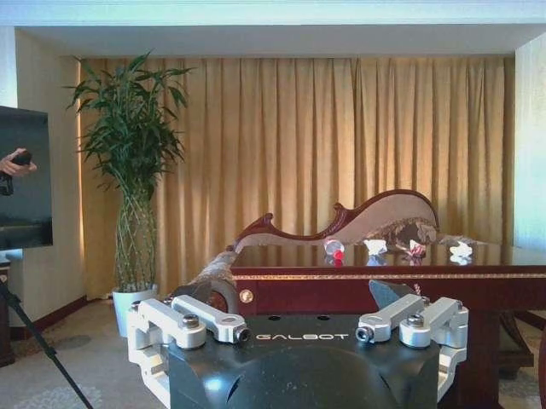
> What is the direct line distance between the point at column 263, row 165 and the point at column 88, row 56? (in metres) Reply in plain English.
Just about 1.9m.
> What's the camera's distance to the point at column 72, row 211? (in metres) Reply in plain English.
3.1m from the camera.
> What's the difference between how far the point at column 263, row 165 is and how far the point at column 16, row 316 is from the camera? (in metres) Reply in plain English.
0.8m.
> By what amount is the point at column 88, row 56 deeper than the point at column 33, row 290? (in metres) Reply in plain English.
It's 0.5m deeper.
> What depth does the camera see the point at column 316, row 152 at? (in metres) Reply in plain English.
Maybe 3.2m.
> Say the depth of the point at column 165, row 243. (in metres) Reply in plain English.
Approximately 3.2m.
